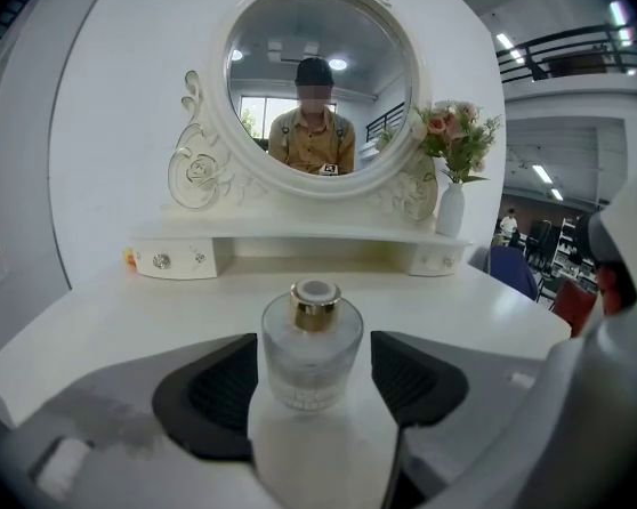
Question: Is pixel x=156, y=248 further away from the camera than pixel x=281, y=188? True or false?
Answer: false

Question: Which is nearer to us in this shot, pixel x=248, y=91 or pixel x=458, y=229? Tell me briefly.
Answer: Should be pixel x=458, y=229.

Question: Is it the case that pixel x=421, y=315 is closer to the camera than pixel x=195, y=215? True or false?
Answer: true

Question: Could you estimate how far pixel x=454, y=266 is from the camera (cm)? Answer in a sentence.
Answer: Pixel x=454, y=266 sits about 34.7 cm away.

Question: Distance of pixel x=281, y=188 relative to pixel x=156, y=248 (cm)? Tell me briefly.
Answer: 25.4 cm

